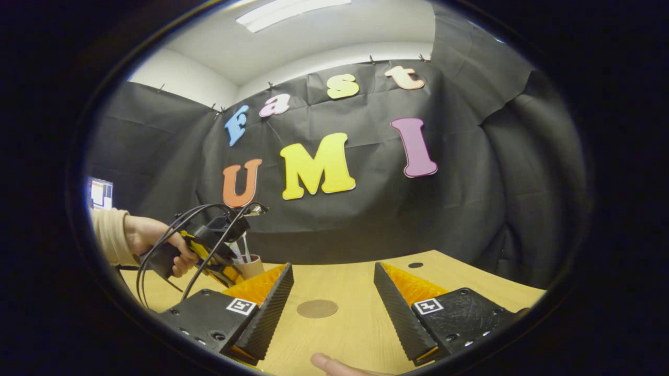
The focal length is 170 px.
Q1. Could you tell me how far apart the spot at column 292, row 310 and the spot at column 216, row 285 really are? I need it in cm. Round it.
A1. 34 cm

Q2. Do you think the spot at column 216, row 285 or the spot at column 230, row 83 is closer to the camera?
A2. the spot at column 216, row 285

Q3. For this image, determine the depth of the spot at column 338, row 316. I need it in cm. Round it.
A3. 28 cm

